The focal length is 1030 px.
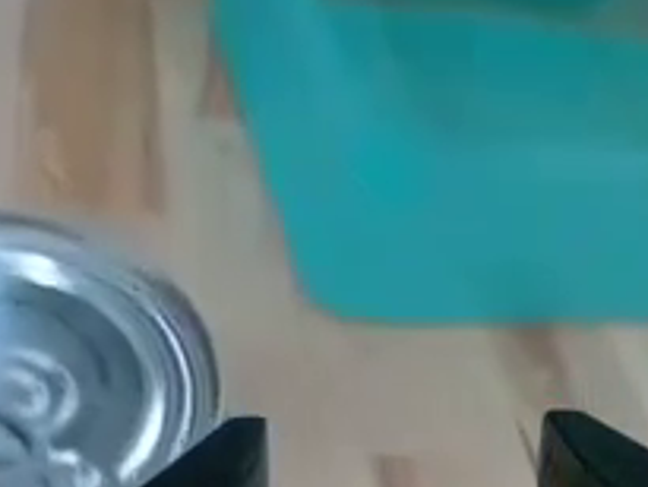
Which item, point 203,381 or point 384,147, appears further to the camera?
point 384,147

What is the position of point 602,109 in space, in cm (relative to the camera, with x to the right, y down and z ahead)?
(11.0, -5.3, 41.0)

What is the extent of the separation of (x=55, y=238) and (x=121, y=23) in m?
0.154

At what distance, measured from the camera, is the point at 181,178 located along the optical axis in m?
0.303

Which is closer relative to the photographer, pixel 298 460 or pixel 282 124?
pixel 298 460

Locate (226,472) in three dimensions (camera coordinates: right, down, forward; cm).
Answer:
(-0.8, 2.0, 8.8)

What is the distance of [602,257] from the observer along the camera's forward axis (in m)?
0.285

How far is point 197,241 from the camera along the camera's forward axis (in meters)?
0.285

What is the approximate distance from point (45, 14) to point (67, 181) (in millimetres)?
86

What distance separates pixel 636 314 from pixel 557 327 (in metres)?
0.028

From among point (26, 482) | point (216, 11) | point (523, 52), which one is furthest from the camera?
point (523, 52)

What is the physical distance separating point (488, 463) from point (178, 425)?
9.4 cm

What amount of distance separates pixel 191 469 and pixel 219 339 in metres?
0.172

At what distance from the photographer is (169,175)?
0.992ft

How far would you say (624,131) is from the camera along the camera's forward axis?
401mm

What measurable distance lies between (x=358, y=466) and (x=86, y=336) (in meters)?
0.075

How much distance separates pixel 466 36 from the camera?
0.422 metres

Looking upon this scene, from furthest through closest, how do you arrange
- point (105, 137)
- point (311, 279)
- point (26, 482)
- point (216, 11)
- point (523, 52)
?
point (523, 52), point (216, 11), point (105, 137), point (311, 279), point (26, 482)

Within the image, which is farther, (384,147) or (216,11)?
(216,11)

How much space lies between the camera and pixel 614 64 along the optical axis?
44.3 cm

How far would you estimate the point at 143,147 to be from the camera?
0.309m

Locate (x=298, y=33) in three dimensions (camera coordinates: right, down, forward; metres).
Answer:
(-0.006, -0.053, 0.265)

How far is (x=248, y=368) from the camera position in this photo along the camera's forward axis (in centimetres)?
25.6
